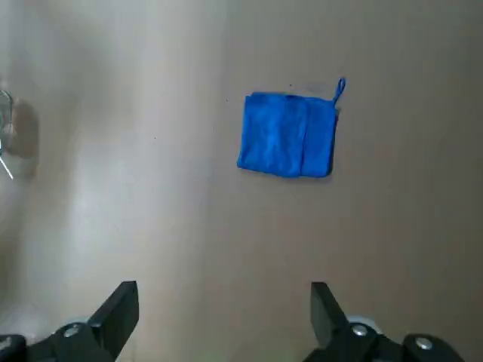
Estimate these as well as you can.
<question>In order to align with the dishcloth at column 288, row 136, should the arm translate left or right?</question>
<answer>right</answer>
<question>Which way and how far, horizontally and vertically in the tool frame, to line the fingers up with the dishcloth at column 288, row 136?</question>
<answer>right 9.4 centimeters; up 9.5 centimeters</answer>
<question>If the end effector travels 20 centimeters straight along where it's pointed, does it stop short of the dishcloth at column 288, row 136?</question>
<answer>yep</answer>
